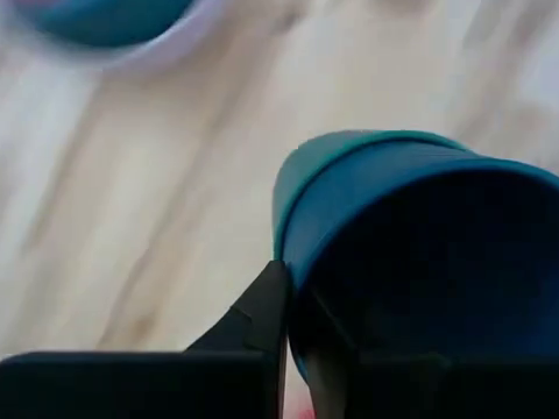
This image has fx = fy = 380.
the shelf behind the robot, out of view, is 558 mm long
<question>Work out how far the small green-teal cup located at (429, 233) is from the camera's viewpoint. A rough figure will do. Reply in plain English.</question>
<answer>156 mm or so.</answer>
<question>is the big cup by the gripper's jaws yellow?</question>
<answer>blue</answer>
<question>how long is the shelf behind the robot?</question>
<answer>558 mm</answer>
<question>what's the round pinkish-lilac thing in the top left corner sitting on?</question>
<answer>it's sitting on the light surface with wood-like streaks.</answer>
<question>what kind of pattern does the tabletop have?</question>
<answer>it has blurry, wood-grain-like streaks in pale beige and brown.</answer>
